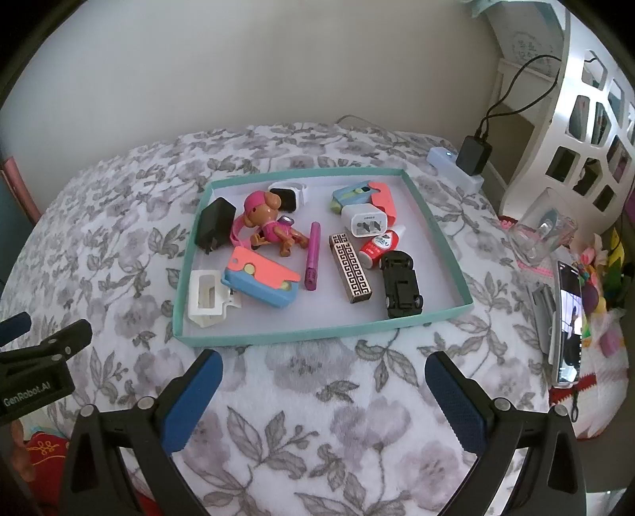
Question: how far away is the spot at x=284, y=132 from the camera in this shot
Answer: About 0.452m.

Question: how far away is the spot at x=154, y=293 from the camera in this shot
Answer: About 0.244m.

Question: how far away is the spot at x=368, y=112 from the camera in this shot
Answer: About 0.478m.

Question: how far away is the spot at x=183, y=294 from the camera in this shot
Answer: About 0.219m.

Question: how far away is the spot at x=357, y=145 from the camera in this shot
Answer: About 0.417m.

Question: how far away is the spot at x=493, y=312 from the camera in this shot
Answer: About 0.235m.

